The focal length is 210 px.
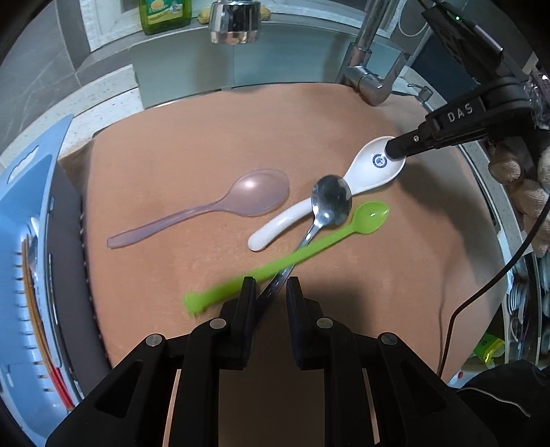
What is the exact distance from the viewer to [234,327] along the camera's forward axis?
78 mm

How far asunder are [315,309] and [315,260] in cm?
6.3

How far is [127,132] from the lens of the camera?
184 millimetres

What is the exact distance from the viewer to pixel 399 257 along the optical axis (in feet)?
0.524

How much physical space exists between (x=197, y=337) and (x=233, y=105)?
0.730 feet

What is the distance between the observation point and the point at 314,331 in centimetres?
7.5

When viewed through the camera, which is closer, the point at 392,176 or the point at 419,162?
the point at 392,176

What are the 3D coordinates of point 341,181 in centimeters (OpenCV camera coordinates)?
(5.4, -3.7, 15.3)

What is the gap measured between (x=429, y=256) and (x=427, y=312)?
0.180 ft

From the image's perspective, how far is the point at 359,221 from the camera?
159mm

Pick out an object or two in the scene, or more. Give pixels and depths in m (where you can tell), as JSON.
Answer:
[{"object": "tan mat", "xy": [193, 144], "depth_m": 0.178}, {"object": "translucent pink spoon", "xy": [240, 199], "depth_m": 0.161}, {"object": "green soap bottle", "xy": [165, 13]}, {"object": "white ceramic spoon", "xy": [374, 169], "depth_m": 0.171}, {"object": "blue utensil basket", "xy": [27, 240]}, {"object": "metal spoon", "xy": [329, 203], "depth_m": 0.146}]

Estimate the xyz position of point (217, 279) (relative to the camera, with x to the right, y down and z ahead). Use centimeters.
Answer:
(-3.7, 3.5, 13.9)

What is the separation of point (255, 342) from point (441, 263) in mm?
193

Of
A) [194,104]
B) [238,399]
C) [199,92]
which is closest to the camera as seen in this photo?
[238,399]

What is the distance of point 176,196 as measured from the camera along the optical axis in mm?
158

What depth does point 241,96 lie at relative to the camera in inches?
8.29

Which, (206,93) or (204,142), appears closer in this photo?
(204,142)

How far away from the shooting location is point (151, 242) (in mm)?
143
